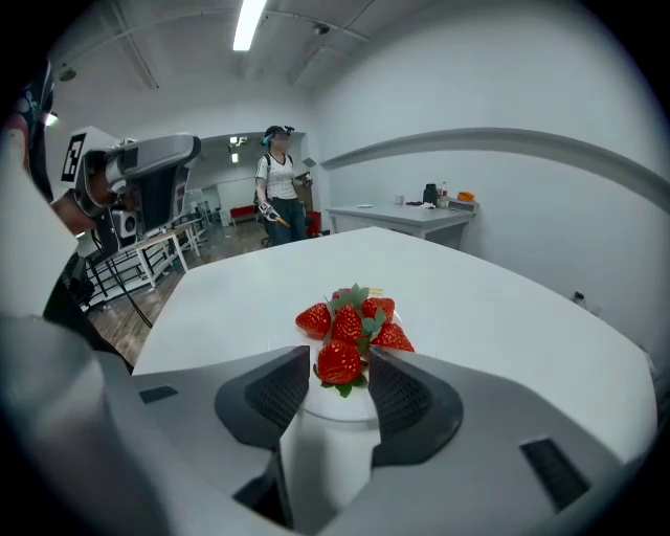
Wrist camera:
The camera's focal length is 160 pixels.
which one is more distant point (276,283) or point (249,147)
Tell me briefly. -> Looks like point (249,147).
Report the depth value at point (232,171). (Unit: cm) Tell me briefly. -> Estimated at 503 centimetres.
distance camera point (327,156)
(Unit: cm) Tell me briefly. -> About 267 centimetres.
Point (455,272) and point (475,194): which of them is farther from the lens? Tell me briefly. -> Point (475,194), it's more distant.
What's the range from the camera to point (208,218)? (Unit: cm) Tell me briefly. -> I'd estimate 535 centimetres.
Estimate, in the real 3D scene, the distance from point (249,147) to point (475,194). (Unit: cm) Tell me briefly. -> About 728 centimetres, straight-line.
